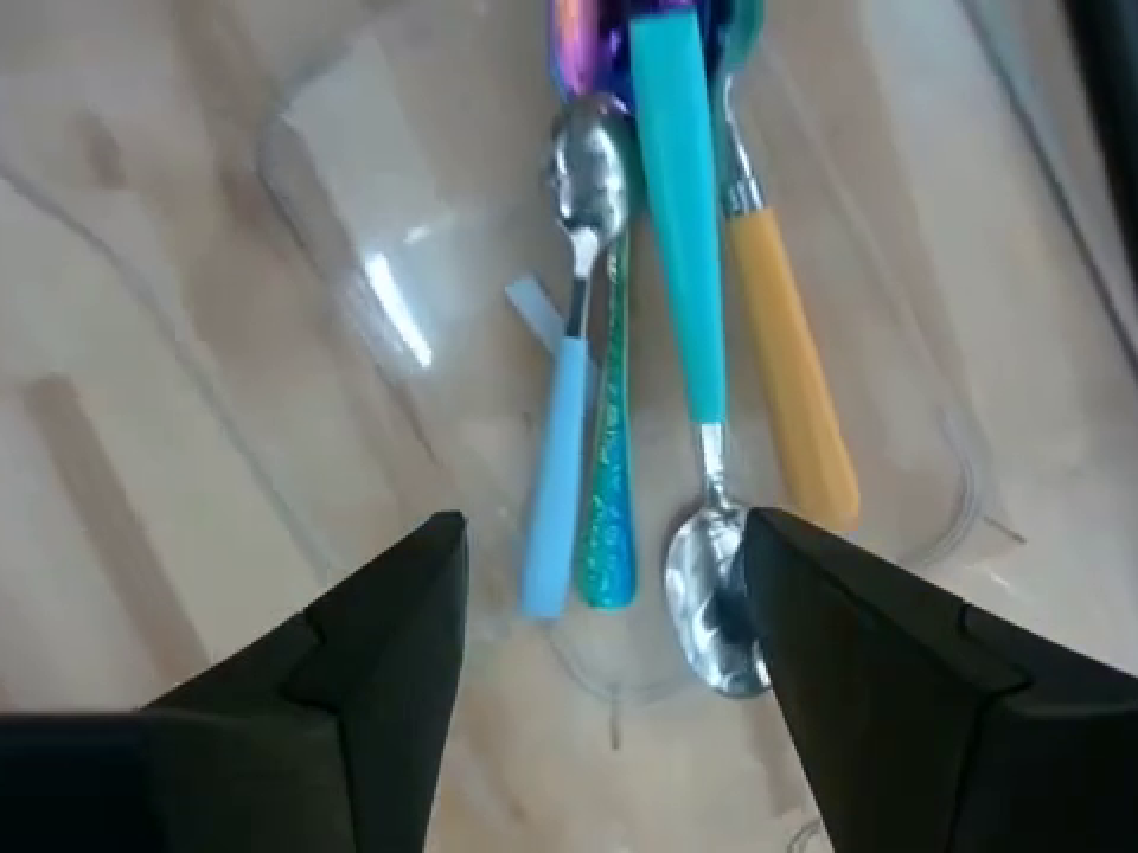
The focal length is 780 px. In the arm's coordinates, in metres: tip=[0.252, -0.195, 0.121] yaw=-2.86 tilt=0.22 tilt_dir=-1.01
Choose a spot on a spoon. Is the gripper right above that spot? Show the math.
Spoon: at (589, 150)
Spot straight below the gripper: (610, 423)
Gap right in the picture ~ -0.007 m
Gap up in the picture ~ 0.078 m
Picture right, in the arm's axes = (cos(yaw), sin(yaw)) = (cos(-2.86), sin(-2.86)) = (-0.961, -0.278)
Picture up, in the arm's axes = (-sin(yaw), cos(yaw)) = (0.278, -0.961)
Move = gap right * picture right + gap up * picture up = -0.007 * (-0.961, -0.278) + 0.078 * (0.278, -0.961) = (0.028, -0.073) m
New position = tip + move = (0.252, -0.195) + (0.028, -0.073) = (0.280, -0.268) m
Distance to move = sqrt(0.028**2 + (-0.073)**2) = 0.078 m
Lined up (within 0.02 m)? 0.078 >= 0.02, so no
